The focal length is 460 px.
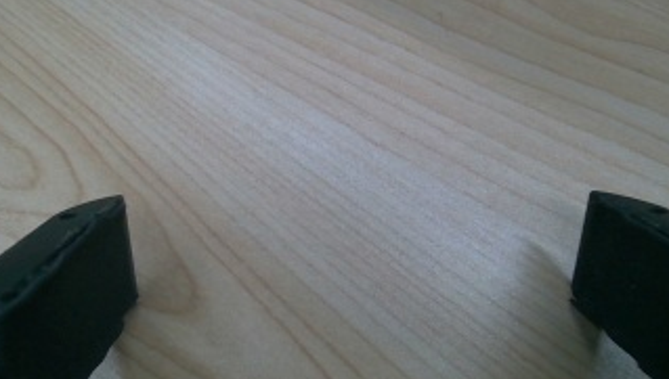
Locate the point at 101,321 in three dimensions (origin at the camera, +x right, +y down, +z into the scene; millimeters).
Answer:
(-37, 21, 71)

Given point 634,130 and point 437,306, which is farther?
point 634,130

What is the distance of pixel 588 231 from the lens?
8.4 cm

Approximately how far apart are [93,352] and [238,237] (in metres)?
0.040

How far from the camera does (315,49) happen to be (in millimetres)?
127

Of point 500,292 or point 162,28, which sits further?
point 162,28

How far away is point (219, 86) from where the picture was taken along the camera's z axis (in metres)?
0.121

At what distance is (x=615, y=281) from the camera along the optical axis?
79mm

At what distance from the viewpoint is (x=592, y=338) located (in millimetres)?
98

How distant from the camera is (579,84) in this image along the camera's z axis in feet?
0.413

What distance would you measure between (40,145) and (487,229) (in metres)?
0.111

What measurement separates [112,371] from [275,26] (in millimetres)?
97

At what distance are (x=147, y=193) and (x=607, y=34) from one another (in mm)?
135

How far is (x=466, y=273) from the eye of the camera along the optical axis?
10.3 cm

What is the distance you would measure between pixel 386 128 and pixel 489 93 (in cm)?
3.1

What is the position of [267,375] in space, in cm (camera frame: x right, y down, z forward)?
(-1.4, 3.8, 9.2)

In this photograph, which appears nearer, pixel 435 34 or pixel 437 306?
pixel 437 306

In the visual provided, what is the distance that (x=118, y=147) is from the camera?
0.112 metres

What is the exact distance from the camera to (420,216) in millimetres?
108

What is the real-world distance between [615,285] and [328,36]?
92 mm

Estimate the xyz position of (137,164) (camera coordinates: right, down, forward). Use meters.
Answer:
(-0.049, -0.006, 0.110)
